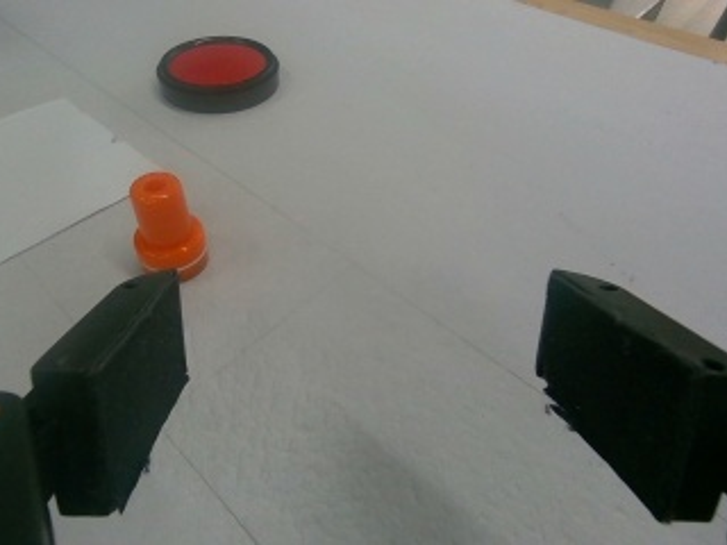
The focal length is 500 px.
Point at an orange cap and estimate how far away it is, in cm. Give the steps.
Pixel: (169, 235)
Edges: (137, 230), (200, 222)
Size in pixels = sqrt((200 - 137)^2 + (230 - 222)^2) = 64 px
Actual size ≈ 2.3 cm
Distance from the camera = focal length * actual size / size in pixels = 500 * 2.3 / 64 = 18.0 cm
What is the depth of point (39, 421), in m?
0.065
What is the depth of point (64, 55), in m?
0.314
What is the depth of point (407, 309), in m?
0.180
